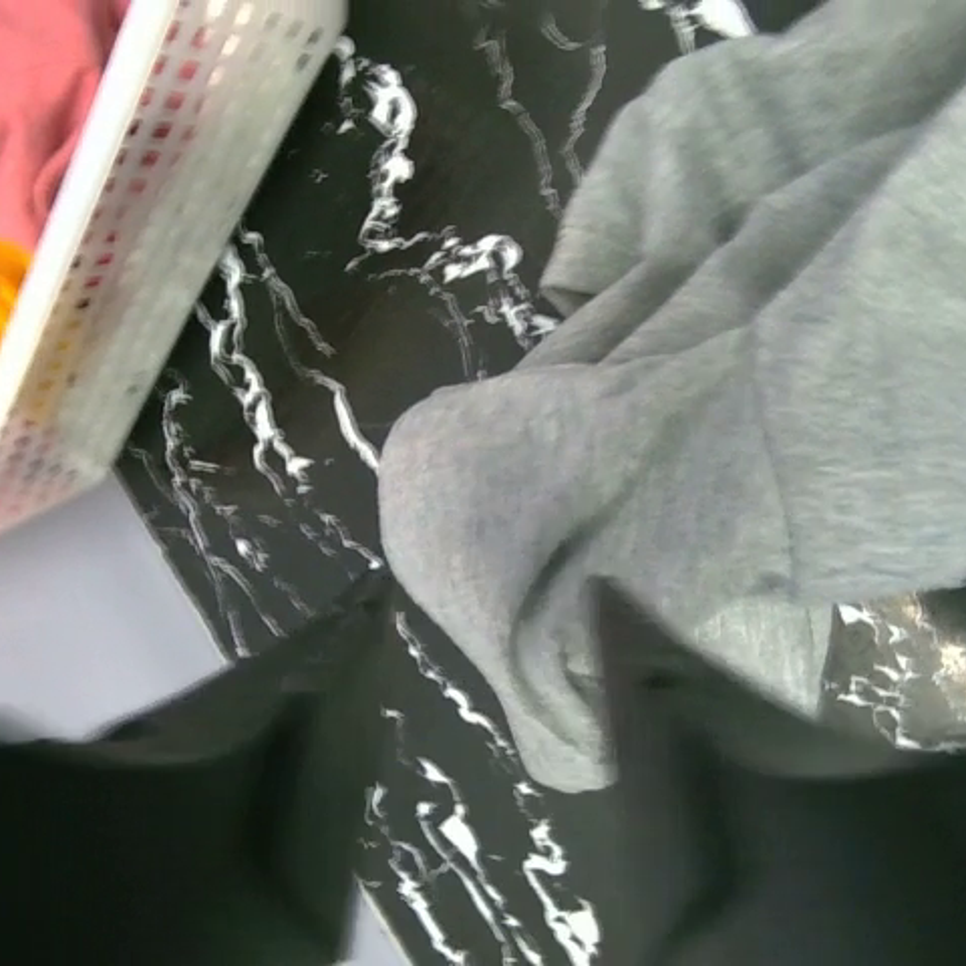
Horizontally, is the basket @ x=208, y=79 to the left or right of the gripper in the frame?
Answer:
left
So if the basket @ x=208, y=79 were to go to where the grey shirt @ x=848, y=270 is, what's that move in the camera's left/right, up/down and forward/back? (in inches) Positive means right and up and forward.
Answer:
(+6.6, -3.3, -3.3)
